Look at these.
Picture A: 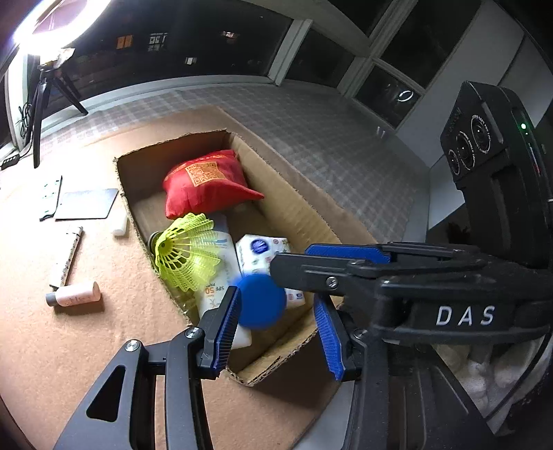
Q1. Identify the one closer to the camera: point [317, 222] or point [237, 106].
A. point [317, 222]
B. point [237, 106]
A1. A

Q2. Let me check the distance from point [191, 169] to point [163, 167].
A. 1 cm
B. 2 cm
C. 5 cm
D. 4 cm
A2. C

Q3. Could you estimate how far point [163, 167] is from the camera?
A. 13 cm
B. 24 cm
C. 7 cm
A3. B

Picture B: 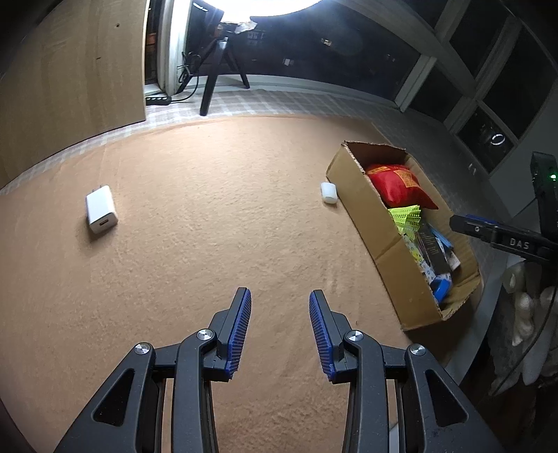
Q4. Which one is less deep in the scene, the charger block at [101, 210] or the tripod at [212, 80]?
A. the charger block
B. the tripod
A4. A

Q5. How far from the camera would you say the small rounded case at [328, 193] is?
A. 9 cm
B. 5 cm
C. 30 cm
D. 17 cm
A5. C

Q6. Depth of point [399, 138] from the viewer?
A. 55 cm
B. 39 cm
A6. A

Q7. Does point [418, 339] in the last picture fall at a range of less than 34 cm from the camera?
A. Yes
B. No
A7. A

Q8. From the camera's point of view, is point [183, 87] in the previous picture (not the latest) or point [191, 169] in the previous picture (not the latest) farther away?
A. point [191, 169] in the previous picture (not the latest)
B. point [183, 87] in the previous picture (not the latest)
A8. B

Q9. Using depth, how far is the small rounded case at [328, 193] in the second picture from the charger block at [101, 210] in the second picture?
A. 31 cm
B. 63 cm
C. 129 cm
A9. A

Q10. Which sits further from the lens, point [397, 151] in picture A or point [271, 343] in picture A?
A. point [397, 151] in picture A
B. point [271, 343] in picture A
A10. A

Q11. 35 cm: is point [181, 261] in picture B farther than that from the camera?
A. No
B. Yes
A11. A

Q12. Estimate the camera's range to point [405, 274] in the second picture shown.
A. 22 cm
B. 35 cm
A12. A

